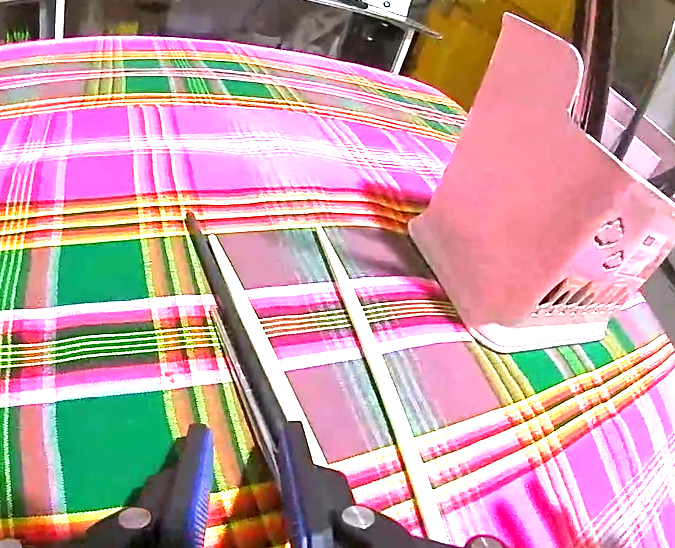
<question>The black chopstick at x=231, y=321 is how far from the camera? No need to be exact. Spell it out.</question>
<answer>fifteen centimetres</answer>
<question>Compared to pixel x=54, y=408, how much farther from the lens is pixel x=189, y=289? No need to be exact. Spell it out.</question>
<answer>five centimetres</answer>
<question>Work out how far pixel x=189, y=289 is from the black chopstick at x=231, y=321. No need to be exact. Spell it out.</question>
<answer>two centimetres</answer>
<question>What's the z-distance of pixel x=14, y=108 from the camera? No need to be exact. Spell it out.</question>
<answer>twenty-two centimetres</answer>
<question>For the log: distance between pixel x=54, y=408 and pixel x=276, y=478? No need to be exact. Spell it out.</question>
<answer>seven centimetres</answer>
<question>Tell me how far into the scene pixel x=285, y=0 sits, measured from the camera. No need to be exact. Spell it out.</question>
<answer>one hundred twenty-six centimetres</answer>
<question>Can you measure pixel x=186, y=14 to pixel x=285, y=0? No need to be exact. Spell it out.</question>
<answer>thirty-four centimetres</answer>
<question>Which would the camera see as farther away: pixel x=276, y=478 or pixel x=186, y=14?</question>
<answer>pixel x=186, y=14</answer>
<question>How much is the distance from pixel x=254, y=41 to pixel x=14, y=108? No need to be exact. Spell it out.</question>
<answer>one hundred thirty-two centimetres</answer>
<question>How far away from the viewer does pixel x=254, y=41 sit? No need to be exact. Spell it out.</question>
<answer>one hundred thirty-three centimetres</answer>
